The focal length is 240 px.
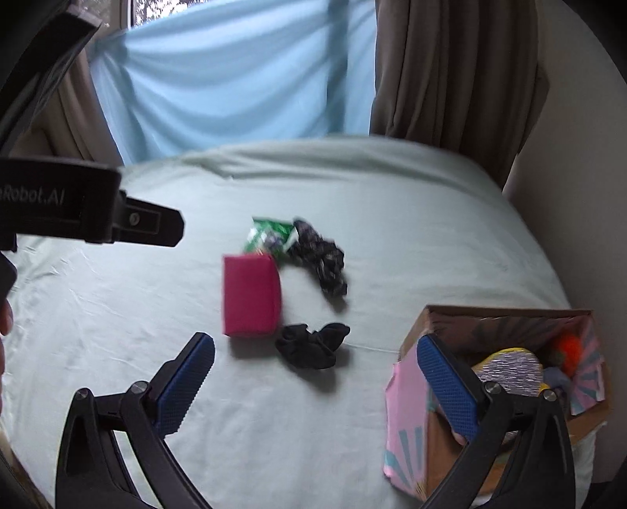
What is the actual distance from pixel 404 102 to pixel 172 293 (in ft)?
2.309

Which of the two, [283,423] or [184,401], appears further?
[283,423]

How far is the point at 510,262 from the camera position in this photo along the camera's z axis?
33.8cm

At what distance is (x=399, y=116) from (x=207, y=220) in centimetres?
57.4

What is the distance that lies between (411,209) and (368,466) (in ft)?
1.395

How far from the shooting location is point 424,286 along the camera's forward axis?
0.316 m

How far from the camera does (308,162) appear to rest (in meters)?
0.524

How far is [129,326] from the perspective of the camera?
0.265 metres

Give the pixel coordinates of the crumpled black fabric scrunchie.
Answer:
[312,345]

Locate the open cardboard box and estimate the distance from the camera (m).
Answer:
(506, 313), 0.176 m

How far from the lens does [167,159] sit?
0.632m

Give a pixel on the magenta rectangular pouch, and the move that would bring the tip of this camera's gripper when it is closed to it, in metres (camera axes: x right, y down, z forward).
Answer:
(251, 296), offset (-0.069, -0.003, 0.124)

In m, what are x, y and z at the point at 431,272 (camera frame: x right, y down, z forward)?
(0.176, 0.011, 0.332)

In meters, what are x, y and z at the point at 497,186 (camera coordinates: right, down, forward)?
(0.510, -0.220, 0.500)

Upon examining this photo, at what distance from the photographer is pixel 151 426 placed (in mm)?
48

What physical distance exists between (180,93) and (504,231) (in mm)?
1111

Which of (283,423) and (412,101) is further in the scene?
(412,101)

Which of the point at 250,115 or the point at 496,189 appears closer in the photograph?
the point at 496,189

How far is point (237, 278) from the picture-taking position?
25.7 cm

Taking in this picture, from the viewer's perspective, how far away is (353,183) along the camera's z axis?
48.8 centimetres
